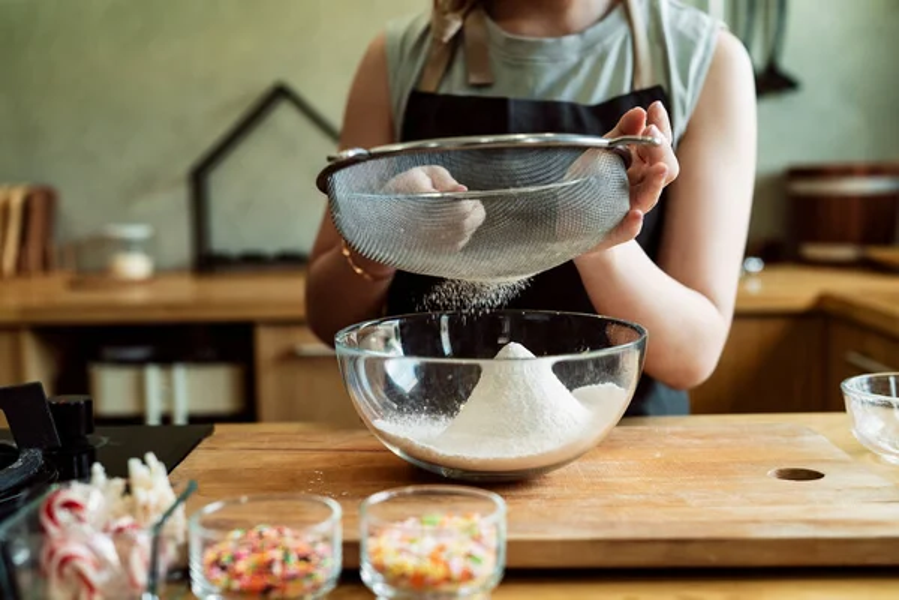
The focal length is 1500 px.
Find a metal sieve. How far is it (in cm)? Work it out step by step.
Location: (493, 209)
Endpoints: (331, 212), (628, 194)
Apparent size = sqrt((628 - 331)^2 + (212 - 194)^2) = 298 px
Physical size: about 21.8 cm
Distance from the camera = focal length * physical size / apparent size = 1500 * 21.8 / 298 = 109.7 cm
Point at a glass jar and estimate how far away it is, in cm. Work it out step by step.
Location: (129, 251)
Endpoints: (125, 224), (132, 279)
Apparent size = sqrt((132 - 125)^2 + (279 - 224)^2) = 55 px
Physical size: about 8.9 cm
Distance from the camera = focal length * physical size / apparent size = 1500 * 8.9 / 55 = 242.7 cm
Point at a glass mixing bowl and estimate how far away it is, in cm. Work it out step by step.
Location: (489, 389)
Endpoints: (348, 389), (636, 386)
Apparent size = sqrt((636 - 348)^2 + (389 - 386)^2) = 288 px
Physical size: about 20.3 cm
Distance from the camera = focal length * physical size / apparent size = 1500 * 20.3 / 288 = 105.7 cm
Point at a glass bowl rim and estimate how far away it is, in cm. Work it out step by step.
Location: (460, 360)
Endpoints: (334, 339), (646, 336)
Apparent size = sqrt((646 - 334)^2 + (339 - 336)^2) = 312 px
Physical size: about 22.3 cm
Distance from the camera = focal length * physical size / apparent size = 1500 * 22.3 / 312 = 107.2 cm
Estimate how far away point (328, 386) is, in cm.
212.1
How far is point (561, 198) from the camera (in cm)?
109.8
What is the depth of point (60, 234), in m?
2.542
